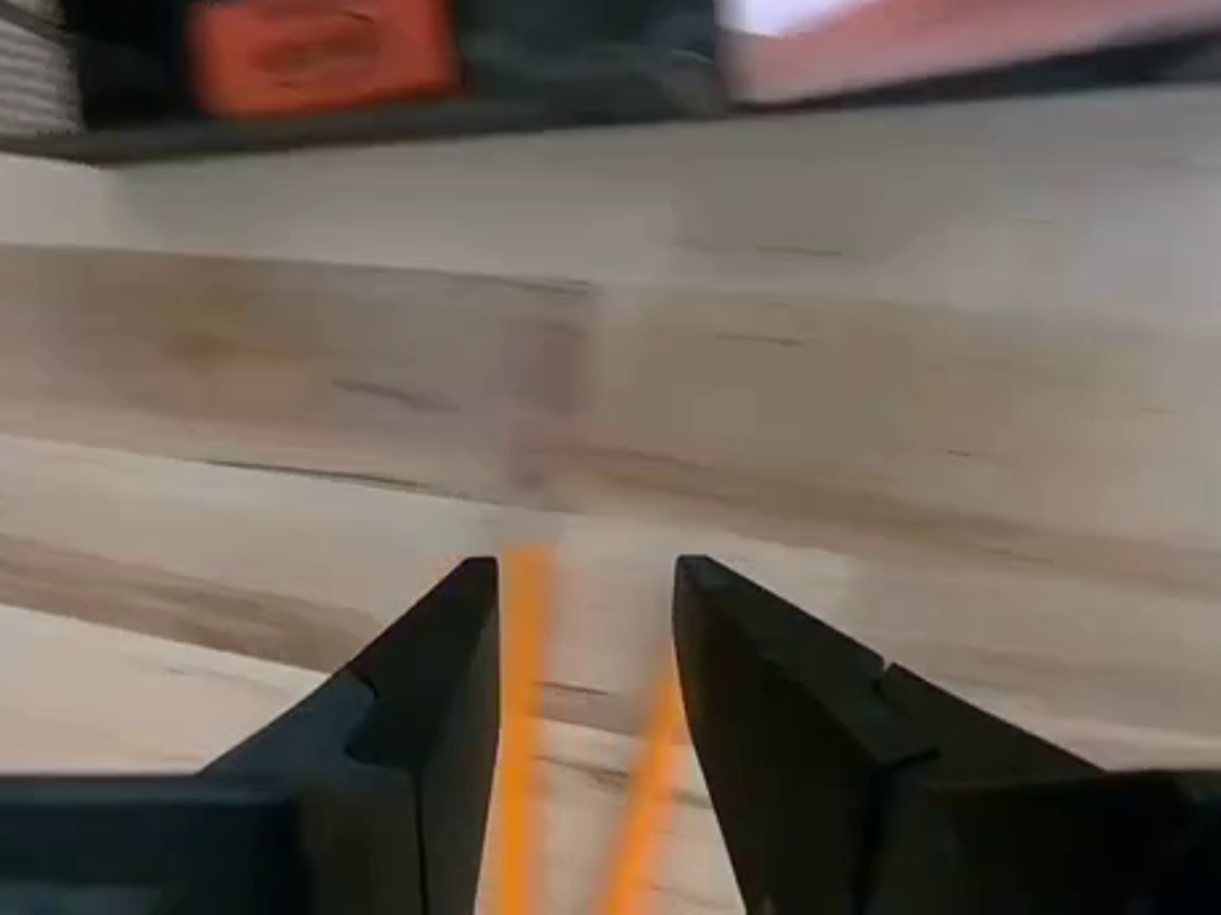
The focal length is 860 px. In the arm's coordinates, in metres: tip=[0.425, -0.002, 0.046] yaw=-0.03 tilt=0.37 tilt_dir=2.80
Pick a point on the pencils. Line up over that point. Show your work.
Pencils: pixel (526, 677)
Spot straight below the gripper: (675, 476)
Offset right in the picture ≈ -0.028 m
Offset up in the picture ≈ -0.045 m
Picture right, in the arm's axes = (cos(yaw), sin(yaw)) = (cos(-0.03), sin(-0.03)) = (1.000, -0.030)
Picture up, in the arm's axes = (-sin(yaw), cos(yaw)) = (0.030, 1.000)
Move = offset right × picture right + offset up × picture up = -0.028 × (1.000, -0.030) + (-0.045) × (0.030, 1.000) = (-0.029, -0.044) m
New position = tip + move = (0.425, -0.002) + (-0.029, -0.044) = (0.396, -0.046) m
Length of the move = √((-0.029)² + (-0.044)²) = 0.053 m
Already lined up (within 0.02 m)? 0.053 ≥ 0.02, so no
